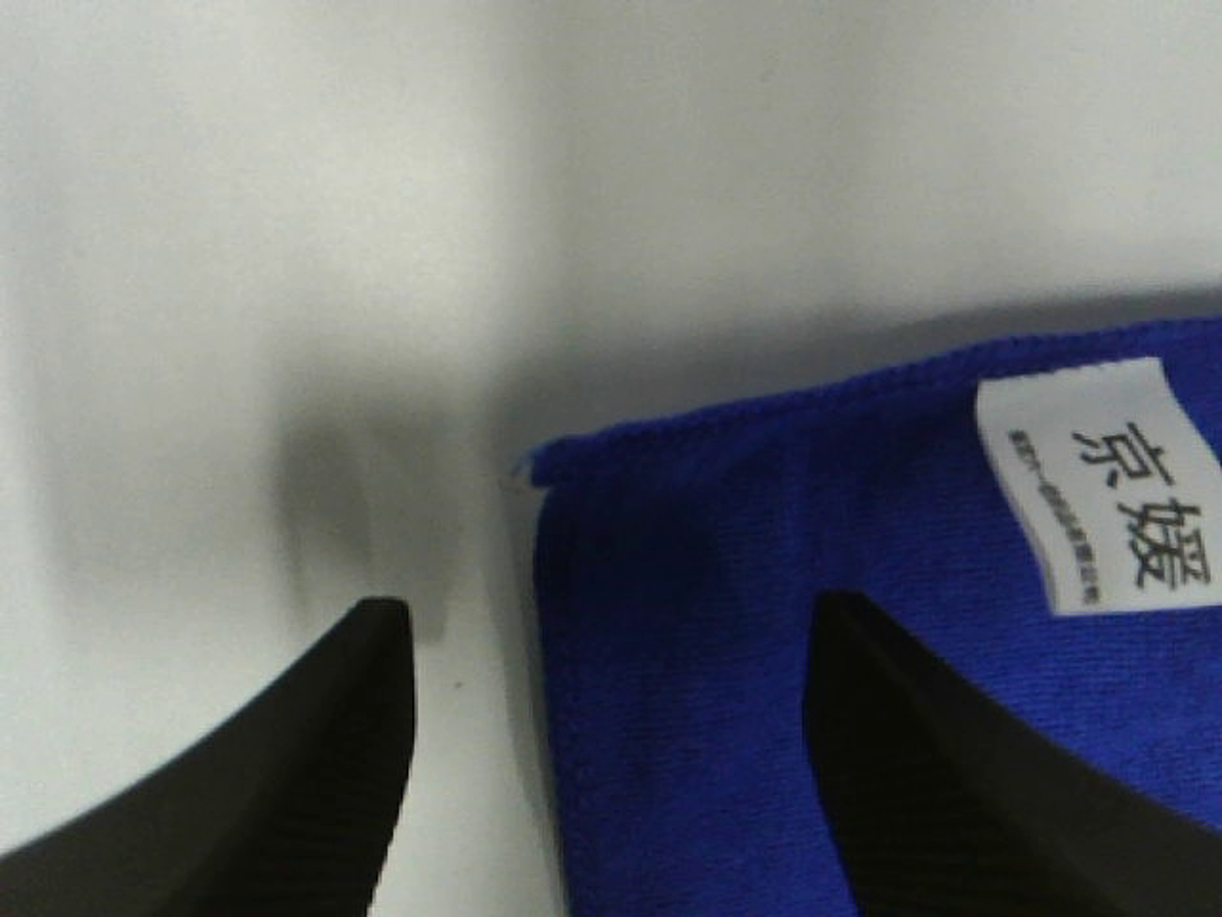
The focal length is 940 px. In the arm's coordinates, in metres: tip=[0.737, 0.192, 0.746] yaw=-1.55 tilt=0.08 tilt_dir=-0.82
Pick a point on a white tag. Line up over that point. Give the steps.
White tag: pixel (1106, 488)
Going straight down, the gripper lands at: (596, 589)
Gap right in the picture ≈ 0.071 m
Gap up in the picture ≈ 0.019 m
Picture right, in the arm's axes = (cos(yaw), sin(yaw)) = (cos(-1.55), sin(-1.55)) = (0.021, -1.000)
Picture up, in the arm's axes = (-sin(yaw), cos(yaw)) = (1.000, 0.021)
Move = gap right * picture right + gap up * picture up = 0.071 * (0.021, -1.000) + 0.019 * (1.000, 0.021) = (0.020, -0.071) m
Target = tip + move = (0.737, 0.192) + (0.020, -0.071) = (0.757, 0.121) m
Length of the move = sqrt(0.020^2 + (-0.071)^2) = 0.074 m
Lined up already (within 0.02 m)? 0.074 >= 0.02, so no
